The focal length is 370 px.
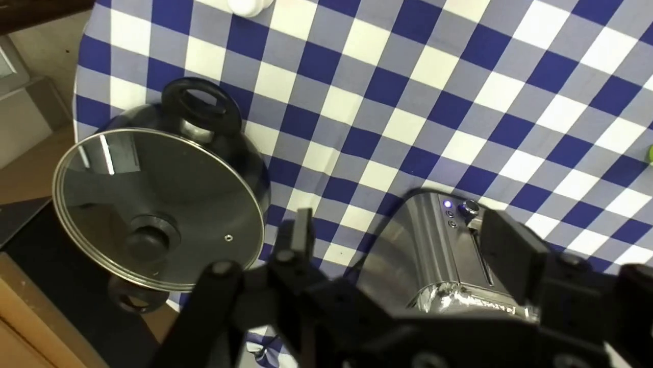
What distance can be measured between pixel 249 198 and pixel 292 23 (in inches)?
8.32

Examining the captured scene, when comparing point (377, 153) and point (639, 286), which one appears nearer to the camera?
point (639, 286)

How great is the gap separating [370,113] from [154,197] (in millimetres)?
289

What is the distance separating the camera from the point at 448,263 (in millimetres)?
430

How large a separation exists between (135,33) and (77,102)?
14.2 cm

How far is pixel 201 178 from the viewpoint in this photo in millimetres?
423

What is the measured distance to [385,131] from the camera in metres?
0.507

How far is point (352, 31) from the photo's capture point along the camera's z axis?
0.442m

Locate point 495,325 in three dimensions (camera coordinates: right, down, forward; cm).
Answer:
(4.3, 3.5, 9.5)

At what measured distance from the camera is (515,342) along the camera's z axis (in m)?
0.089

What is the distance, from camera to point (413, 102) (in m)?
0.483

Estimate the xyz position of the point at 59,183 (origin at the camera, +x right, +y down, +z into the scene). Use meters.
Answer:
(-0.319, -0.003, 0.447)

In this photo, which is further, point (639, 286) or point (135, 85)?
point (135, 85)

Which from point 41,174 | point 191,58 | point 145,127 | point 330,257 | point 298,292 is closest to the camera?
point 298,292

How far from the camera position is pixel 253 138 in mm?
524

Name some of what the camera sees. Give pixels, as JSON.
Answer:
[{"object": "lever", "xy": [475, 223]}]

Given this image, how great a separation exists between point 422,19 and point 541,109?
0.195 m

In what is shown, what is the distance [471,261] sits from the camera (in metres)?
0.440
